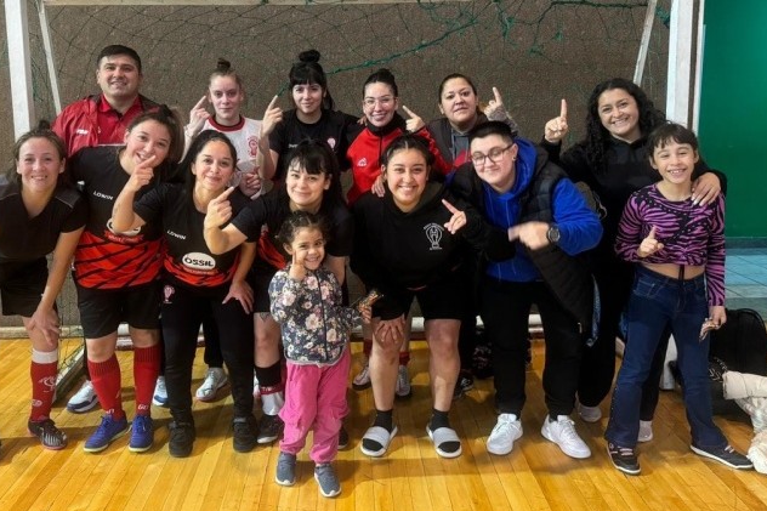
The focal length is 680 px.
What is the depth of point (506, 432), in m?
2.514
